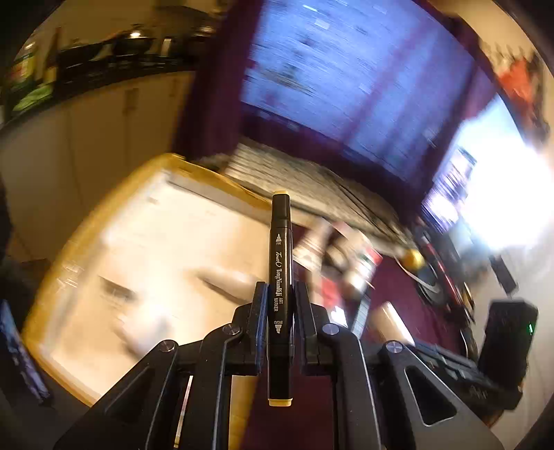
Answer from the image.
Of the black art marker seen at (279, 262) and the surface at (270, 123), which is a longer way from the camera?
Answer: Of the black art marker seen at (279, 262) and the surface at (270, 123), the camera is farther from the surface at (270, 123).
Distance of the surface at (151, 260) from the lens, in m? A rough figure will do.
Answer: The surface at (151, 260) has a depth from the camera of 0.20m.
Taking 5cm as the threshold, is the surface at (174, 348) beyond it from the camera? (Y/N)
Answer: Y
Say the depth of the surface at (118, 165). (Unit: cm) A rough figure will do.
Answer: The camera sees the surface at (118, 165) at a depth of 76cm.
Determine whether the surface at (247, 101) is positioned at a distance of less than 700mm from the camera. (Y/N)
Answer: Y
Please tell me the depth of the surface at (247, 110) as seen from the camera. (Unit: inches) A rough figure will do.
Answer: From the viewpoint of this photo, the surface at (247, 110) is 13in away.
